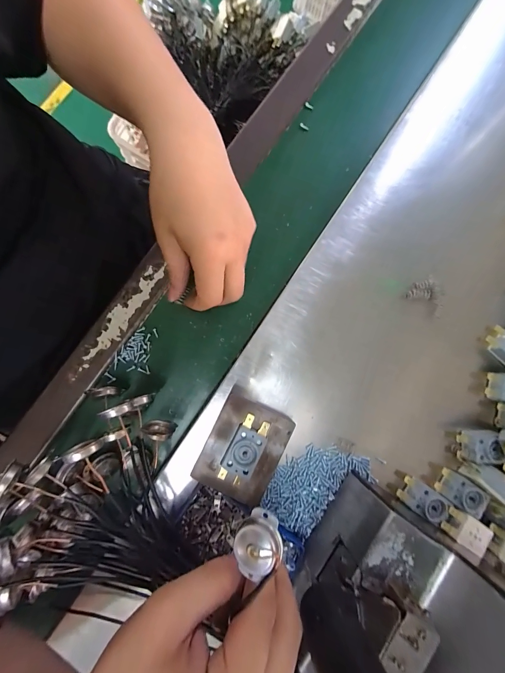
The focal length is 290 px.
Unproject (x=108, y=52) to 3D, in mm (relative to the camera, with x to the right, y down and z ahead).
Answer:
(-111, -220, 223)

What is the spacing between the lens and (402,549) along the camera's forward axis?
20.2 centimetres

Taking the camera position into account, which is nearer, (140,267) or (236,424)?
(236,424)

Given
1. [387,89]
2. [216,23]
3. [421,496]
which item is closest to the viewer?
[421,496]

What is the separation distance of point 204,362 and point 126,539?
16.8 centimetres

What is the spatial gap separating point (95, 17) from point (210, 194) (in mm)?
156

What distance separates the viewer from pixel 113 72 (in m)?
0.228

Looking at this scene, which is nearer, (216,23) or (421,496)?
(421,496)

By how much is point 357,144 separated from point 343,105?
5.8 centimetres

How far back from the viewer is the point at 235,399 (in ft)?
0.831

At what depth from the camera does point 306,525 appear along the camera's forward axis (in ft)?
0.887

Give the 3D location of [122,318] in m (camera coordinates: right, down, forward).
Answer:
(-0.132, -0.018, 0.294)

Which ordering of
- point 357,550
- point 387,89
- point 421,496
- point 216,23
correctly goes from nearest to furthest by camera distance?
point 357,550 < point 421,496 < point 387,89 < point 216,23

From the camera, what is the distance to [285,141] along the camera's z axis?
33.7 cm

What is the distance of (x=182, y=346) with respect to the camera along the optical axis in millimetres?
300

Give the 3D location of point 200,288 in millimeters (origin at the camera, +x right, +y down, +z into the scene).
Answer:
(-42, -39, 236)

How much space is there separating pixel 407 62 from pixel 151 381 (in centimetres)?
45.5

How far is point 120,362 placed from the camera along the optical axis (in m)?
0.292

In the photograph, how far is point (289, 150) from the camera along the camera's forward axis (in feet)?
1.105

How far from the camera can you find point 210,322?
11.95 inches

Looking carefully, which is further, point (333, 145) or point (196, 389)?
point (333, 145)

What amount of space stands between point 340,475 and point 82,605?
0.254 meters

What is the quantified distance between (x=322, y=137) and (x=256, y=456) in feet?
1.152
